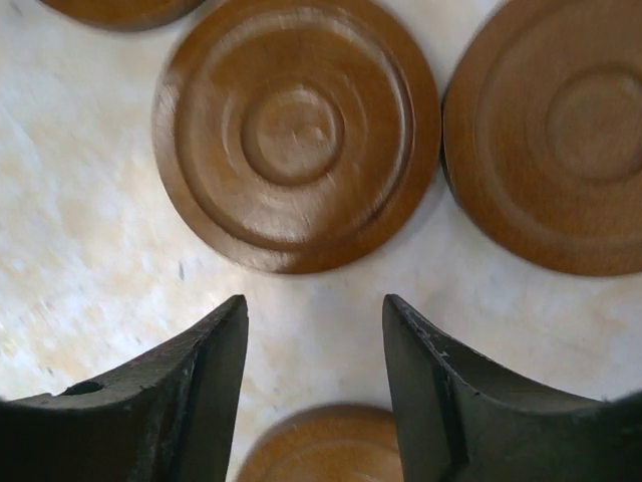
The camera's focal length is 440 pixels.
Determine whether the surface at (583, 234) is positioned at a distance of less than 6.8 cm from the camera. no
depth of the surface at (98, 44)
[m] 0.179 m
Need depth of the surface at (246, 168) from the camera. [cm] 17.0 cm
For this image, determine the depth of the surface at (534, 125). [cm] 15.2 cm
